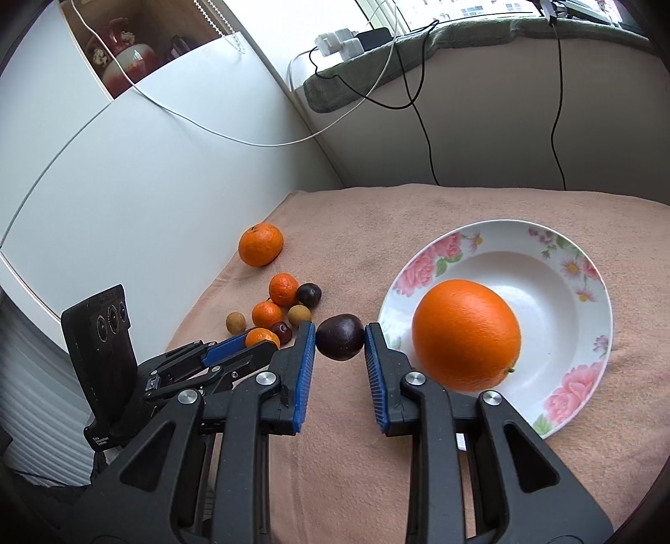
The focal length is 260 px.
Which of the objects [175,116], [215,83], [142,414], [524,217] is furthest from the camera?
[215,83]

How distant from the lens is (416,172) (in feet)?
1.52

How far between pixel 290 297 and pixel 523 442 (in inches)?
10.30

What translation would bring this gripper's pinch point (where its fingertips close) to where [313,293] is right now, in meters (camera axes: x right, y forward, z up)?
(-0.026, 0.147, 0.004)

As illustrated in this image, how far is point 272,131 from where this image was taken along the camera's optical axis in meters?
0.47

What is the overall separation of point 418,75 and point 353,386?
420 millimetres

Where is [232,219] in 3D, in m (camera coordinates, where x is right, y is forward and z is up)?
(-0.191, 0.443, 0.081)

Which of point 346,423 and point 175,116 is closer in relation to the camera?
point 346,423

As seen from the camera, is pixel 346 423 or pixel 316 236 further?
pixel 316 236

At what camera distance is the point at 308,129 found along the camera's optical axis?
0.54 metres

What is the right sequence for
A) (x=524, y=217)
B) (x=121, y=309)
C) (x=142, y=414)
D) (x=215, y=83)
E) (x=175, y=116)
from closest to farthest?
(x=142, y=414) < (x=121, y=309) < (x=524, y=217) < (x=175, y=116) < (x=215, y=83)

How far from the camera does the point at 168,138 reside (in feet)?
1.06

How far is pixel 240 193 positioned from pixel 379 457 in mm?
457

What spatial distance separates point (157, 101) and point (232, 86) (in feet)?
0.50

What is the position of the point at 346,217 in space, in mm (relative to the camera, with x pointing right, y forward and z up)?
(13, 363, 66)

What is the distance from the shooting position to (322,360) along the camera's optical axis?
0.23 m

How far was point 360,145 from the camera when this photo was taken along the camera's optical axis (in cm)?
49.3

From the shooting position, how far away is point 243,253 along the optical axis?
376mm

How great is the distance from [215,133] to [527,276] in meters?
0.48

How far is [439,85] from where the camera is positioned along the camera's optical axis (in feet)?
0.98

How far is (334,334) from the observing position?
0.369 feet

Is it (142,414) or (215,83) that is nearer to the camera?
(142,414)

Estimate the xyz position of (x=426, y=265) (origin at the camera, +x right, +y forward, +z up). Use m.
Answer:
(0.076, 0.208, -0.002)

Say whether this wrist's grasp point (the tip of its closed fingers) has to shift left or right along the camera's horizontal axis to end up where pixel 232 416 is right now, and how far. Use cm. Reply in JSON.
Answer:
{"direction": "left", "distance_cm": 3.0}

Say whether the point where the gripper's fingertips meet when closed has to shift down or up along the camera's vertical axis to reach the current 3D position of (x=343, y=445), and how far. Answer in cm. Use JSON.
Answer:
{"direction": "down", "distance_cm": 10.1}

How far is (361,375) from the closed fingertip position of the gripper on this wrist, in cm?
9.1

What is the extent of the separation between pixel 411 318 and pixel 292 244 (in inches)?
9.73
